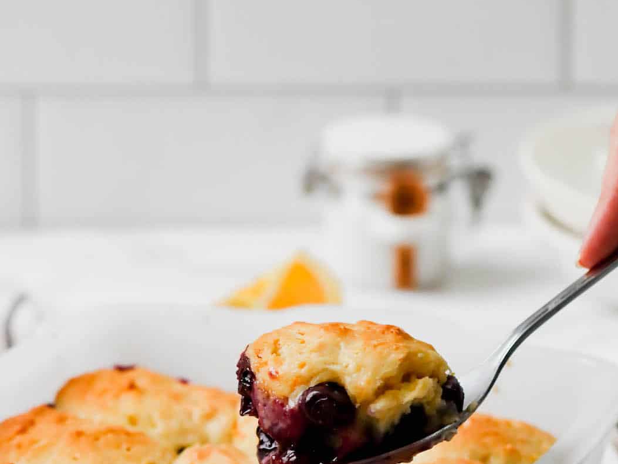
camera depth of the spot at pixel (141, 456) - 662mm
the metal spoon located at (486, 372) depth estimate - 643mm
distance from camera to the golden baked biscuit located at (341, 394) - 606mm
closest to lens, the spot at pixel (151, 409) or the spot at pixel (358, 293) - the spot at pixel (151, 409)
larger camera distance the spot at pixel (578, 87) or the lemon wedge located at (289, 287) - the spot at pixel (578, 87)
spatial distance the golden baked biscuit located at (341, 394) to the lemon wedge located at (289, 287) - 281mm
